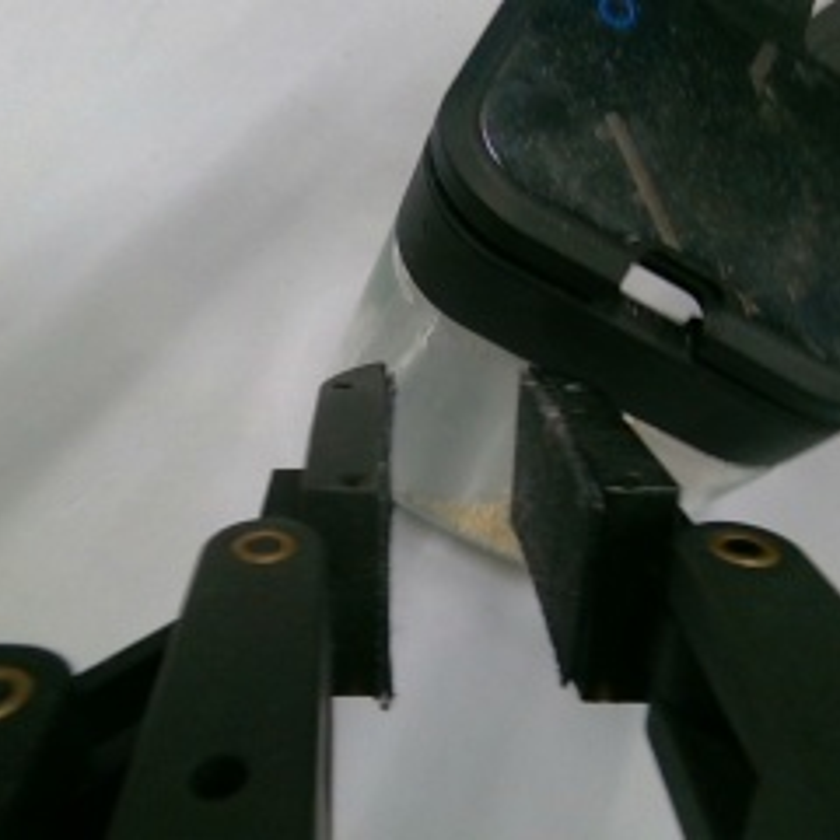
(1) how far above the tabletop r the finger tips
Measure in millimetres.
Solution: 58 mm
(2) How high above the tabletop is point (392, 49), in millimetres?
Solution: 0 mm
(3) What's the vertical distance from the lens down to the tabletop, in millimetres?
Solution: 153 mm
